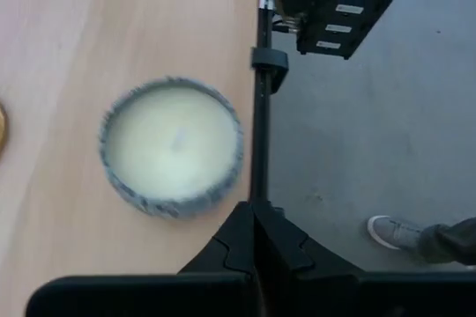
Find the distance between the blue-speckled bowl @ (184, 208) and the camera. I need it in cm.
11.8 cm
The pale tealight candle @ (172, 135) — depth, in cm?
13.0 cm
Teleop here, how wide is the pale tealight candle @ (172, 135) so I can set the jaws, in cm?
6.2 cm
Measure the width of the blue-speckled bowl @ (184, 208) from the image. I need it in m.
0.063 m
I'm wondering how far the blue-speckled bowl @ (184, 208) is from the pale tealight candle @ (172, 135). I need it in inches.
1.4 in
